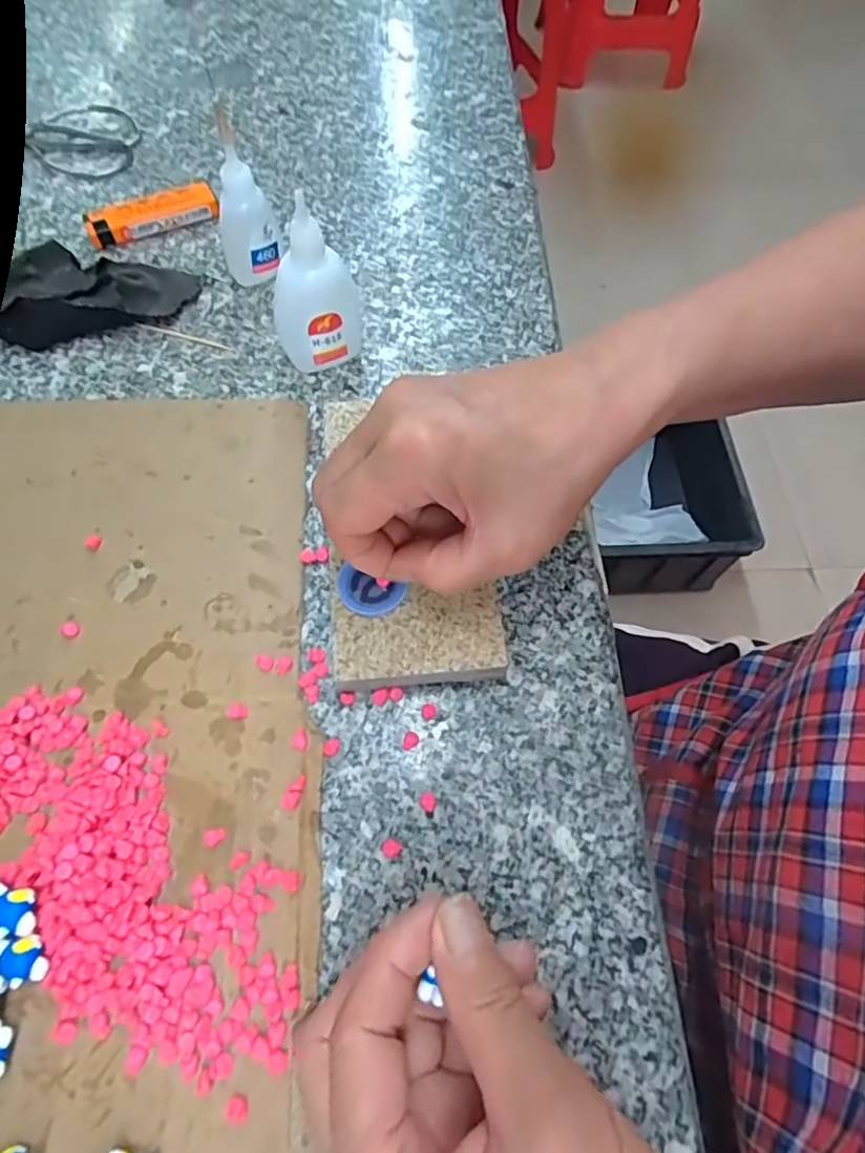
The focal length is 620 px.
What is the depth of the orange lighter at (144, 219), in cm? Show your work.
Opposite edges: (86, 233), (217, 198)
Physical size ≈ 8.6 cm
Size in pixels = √((217 − 86)² + (233 − 198)²) = 136 px
Distance from the camera = focal length × physical size ÷ size in pixels = 620 × 8.6 ÷ 136 = 39.2 cm
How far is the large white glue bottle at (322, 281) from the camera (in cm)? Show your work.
Opposite edges: (295, 190), (345, 362)
Physical size ≈ 9.3 cm
Size in pixels = √((345 − 295)² + (362 − 190)²) = 179 px
Distance from the camera = focal length × physical size ÷ size in pixels = 620 × 9.3 ÷ 179 = 32.2 cm
